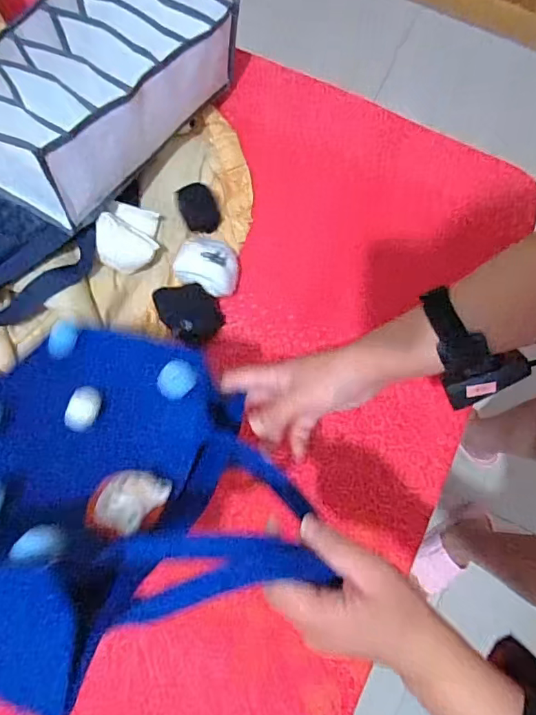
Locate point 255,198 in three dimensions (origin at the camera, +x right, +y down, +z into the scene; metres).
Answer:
(-0.018, -0.232, 0.734)

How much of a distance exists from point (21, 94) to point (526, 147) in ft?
5.857

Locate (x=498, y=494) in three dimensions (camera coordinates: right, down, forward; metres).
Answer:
(0.478, 0.285, 1.041)

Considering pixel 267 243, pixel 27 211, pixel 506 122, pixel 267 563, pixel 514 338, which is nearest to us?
pixel 267 563

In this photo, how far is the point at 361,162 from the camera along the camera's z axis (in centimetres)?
74.5

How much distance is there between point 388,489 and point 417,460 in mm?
53

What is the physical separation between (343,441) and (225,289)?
0.251 meters

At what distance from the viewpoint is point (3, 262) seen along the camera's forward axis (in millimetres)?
611

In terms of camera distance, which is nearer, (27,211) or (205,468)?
(205,468)

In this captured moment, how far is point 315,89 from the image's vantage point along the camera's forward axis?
2.468 feet

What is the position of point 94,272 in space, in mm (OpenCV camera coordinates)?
(-225, -111, 652)

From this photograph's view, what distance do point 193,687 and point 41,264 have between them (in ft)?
1.752

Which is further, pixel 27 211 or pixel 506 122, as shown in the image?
pixel 506 122

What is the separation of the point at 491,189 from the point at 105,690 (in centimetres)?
82.2

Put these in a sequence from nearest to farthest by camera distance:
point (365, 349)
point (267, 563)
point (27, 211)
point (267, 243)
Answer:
point (267, 563), point (365, 349), point (27, 211), point (267, 243)

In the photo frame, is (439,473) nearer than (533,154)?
Yes

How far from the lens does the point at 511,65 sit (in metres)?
1.729

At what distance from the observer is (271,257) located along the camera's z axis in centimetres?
71.6

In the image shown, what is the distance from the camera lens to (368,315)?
27.06 inches

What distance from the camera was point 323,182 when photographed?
743 millimetres

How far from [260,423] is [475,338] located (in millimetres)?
190

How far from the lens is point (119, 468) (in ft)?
1.370

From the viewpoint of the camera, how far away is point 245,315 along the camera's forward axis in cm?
68.8
